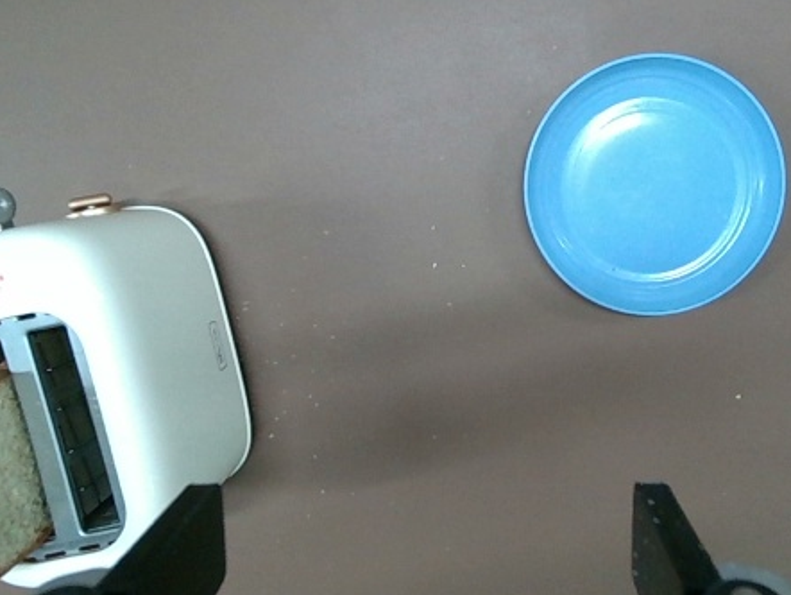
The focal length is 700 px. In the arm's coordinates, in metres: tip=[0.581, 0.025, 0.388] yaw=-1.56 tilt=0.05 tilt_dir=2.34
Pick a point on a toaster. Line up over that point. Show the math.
Toaster: at (97, 303)
Where the gripper would land: (481, 251)
Gap right in the picture ≈ -0.220 m
Gap up in the picture ≈ -0.004 m
Picture right, in the arm's axes = (cos(yaw), sin(yaw)) = (cos(-1.56), sin(-1.56)) = (0.011, -1.000)
Picture up, in the arm's axes = (-sin(yaw), cos(yaw)) = (1.000, 0.011)
Move = gap right × picture right + gap up × picture up = -0.220 × (0.011, -1.000) + (-0.004) × (1.000, 0.011) = (-0.006, 0.220) m
New position = tip + move = (0.581, 0.025) + (-0.006, 0.220) = (0.575, 0.245) m
Distance to move = √((-0.006)² + 0.220²) = 0.220 m
Lined up before moving (within 0.02 m)? 0.220 ≥ 0.02, so no
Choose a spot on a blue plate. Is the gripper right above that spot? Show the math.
Blue plate: at (654, 172)
Where the gripper would land: (481, 251)
Gap right in the picture ≈ 0.136 m
Gap up in the picture ≈ 0.060 m
Picture right, in the arm's axes = (cos(yaw), sin(yaw)) = (cos(-1.56), sin(-1.56)) = (0.011, -1.000)
Picture up, in the arm's axes = (-sin(yaw), cos(yaw)) = (1.000, 0.011)
Move = gap right × picture right + gap up × picture up = 0.136 × (0.011, -1.000) + 0.060 × (1.000, 0.011) = (0.061, -0.135) m
New position = tip + move = (0.581, 0.025) + (0.061, -0.135) = (0.642, -0.110) m
Distance to move = √(0.061² + (-0.135)²) = 0.148 m
Lined up (within 0.02 m)? 0.148 ≥ 0.02, so no
